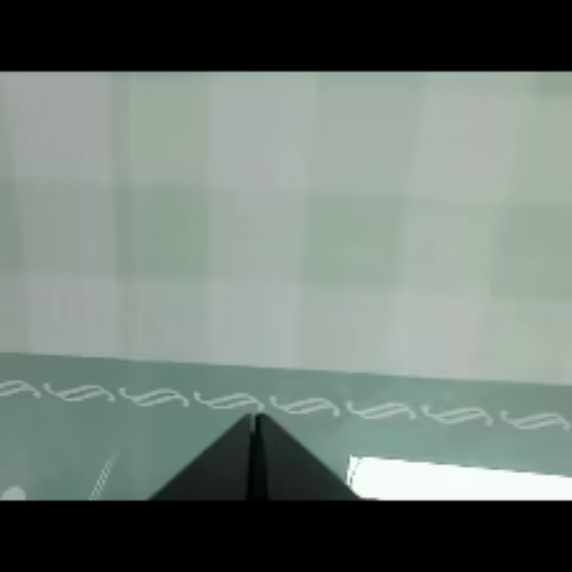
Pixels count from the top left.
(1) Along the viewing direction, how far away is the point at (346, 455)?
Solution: 30.6 cm.
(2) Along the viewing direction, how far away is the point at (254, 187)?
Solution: 25.4 cm.
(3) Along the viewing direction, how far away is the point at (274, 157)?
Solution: 24.9 cm.
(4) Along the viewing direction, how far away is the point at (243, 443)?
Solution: 16.7 cm.
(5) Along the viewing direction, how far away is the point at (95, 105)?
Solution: 24.3 cm.
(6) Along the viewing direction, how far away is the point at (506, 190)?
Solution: 25.0 cm.
